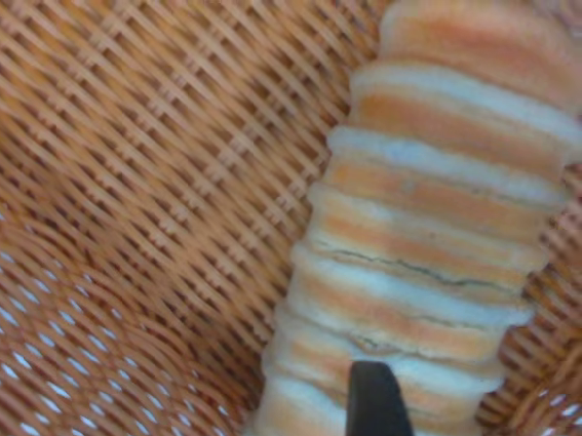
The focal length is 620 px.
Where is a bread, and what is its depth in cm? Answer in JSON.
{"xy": [428, 236], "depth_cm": 15.1}
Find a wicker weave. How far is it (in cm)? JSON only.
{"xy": [111, 205], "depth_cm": 19.6}
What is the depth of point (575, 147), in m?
0.15
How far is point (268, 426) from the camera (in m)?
0.17
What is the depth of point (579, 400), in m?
0.20
